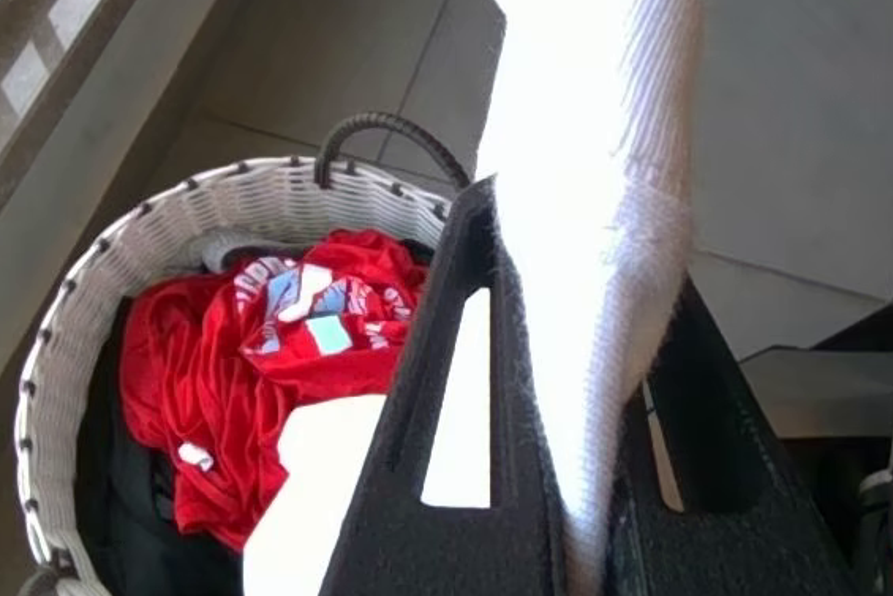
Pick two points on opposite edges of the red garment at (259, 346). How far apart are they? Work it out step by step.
Actual size ≈ 21.4 cm
Edges: (165, 451), (364, 230)
Size in the image = √((364 - 165)² + (451 - 230)²) = 297 px
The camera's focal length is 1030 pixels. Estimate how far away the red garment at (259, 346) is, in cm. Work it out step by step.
Distance = focal length · actual size / size in the image = 1030 · 21.4 / 297 = 74.2 cm
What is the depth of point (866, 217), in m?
1.151
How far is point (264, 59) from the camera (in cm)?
123.6
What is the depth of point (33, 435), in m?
0.685
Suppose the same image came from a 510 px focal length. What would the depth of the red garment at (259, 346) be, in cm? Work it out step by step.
Distance = focal length · actual size / size in the image = 510 · 21.4 / 297 = 36.7 cm
